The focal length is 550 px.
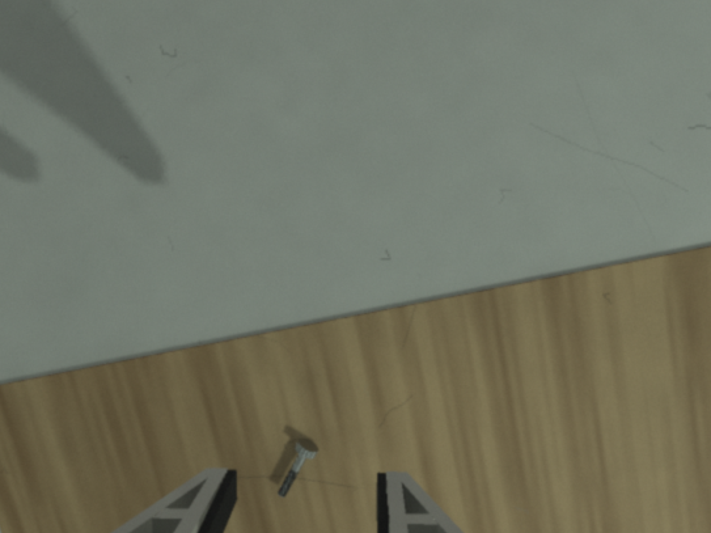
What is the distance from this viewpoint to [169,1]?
0.512 ft

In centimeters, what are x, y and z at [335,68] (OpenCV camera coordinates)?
(-0.6, -5.6, 15.8)

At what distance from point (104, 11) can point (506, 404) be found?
16.4 centimetres

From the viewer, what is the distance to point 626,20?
15.4cm

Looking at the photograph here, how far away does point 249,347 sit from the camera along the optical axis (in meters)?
0.169

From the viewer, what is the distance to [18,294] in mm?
169

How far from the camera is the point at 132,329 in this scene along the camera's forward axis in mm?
170

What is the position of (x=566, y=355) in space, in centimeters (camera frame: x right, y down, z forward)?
(6.5, 2.7, 16.7)

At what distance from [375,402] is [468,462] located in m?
0.036

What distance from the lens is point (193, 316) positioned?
6.66 inches

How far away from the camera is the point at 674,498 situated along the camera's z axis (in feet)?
0.568

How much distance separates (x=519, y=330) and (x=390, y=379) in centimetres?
4.2

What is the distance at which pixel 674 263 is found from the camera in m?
0.162

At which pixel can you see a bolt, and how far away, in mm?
(304, 453), 166 mm

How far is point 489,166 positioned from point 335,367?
0.248ft
